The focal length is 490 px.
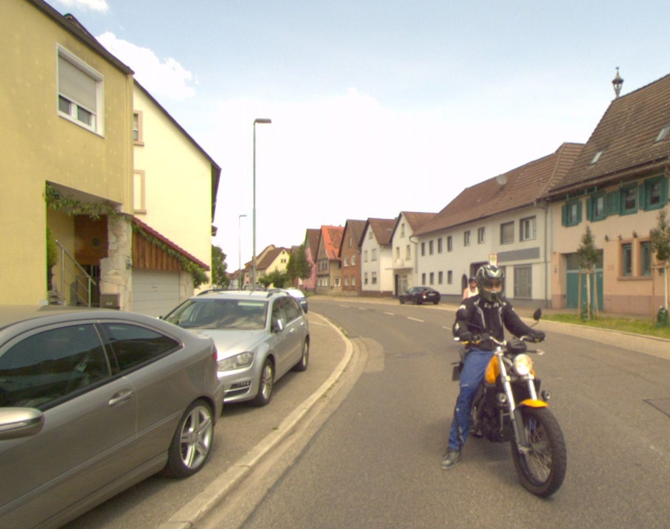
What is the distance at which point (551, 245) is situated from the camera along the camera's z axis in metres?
24.3

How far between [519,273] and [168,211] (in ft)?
60.8

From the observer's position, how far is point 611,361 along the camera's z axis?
8623 millimetres

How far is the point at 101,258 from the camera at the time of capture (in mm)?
14189

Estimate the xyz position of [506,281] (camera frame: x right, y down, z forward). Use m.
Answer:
(11.49, 1.10, 30.38)

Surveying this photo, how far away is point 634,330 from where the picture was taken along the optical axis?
1291cm

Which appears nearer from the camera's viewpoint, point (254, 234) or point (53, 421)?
point (53, 421)

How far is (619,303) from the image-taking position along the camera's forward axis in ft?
61.7

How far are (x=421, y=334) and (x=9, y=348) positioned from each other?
14.1 metres

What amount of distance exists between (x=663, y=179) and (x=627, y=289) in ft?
15.5

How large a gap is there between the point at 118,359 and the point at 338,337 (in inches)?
516

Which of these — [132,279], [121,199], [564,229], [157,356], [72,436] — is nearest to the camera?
[72,436]

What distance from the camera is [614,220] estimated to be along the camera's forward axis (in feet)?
64.1

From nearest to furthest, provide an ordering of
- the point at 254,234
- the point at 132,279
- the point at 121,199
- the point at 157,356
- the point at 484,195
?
1. the point at 157,356
2. the point at 121,199
3. the point at 132,279
4. the point at 254,234
5. the point at 484,195

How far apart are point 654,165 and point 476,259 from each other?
17.6 m

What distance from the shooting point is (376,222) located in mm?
59389

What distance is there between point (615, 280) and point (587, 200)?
455 cm

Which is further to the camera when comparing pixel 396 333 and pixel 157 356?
pixel 396 333

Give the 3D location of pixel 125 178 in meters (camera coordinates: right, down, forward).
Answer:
(-4.77, -2.06, 13.93)

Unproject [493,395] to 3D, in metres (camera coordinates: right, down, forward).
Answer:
(1.27, 1.03, 3.62)

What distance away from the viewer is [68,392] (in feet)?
11.1

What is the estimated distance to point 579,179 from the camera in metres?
22.8

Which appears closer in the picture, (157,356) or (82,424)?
(82,424)
